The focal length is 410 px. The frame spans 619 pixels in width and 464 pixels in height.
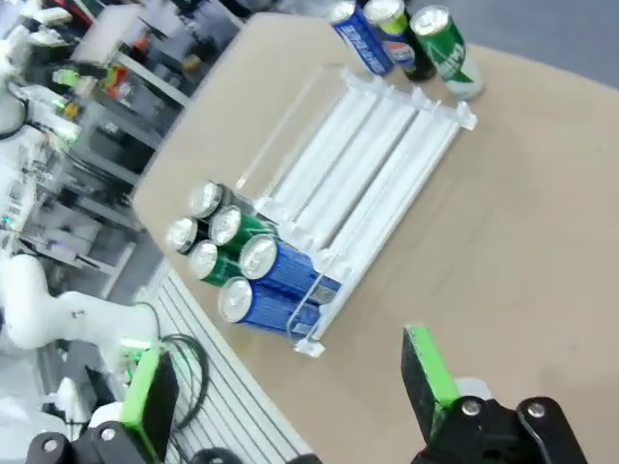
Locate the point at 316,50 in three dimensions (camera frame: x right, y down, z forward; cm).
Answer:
(1.2, -35.7, 75.8)

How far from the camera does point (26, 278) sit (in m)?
0.70

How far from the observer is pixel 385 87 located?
0.59 meters

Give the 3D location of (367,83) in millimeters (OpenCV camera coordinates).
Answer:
(91, -235, 620)

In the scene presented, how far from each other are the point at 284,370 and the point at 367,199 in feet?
0.86

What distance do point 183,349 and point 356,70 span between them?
0.69 metres

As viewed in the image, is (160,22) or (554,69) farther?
(160,22)

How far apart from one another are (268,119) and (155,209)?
1.147 ft

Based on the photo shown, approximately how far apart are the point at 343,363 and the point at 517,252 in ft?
0.82

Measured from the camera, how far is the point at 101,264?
2.64 m

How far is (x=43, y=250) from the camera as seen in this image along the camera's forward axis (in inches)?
94.69

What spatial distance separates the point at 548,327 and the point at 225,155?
2.126 feet

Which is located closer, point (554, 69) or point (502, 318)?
point (502, 318)

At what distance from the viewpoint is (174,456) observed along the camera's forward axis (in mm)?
793

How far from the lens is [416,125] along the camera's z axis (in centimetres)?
54.9

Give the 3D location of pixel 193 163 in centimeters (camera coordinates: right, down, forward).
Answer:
(-25.2, -14.8, 86.8)

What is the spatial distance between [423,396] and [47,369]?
3755 millimetres

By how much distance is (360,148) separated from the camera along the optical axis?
59.2cm

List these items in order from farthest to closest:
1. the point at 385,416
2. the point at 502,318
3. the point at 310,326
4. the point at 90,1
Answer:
1. the point at 90,1
2. the point at 310,326
3. the point at 385,416
4. the point at 502,318

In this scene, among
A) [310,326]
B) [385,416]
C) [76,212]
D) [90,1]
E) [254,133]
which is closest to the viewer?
[385,416]

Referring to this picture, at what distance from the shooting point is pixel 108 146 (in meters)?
2.67

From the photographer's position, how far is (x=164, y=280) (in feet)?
3.40

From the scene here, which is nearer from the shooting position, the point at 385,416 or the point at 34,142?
the point at 385,416
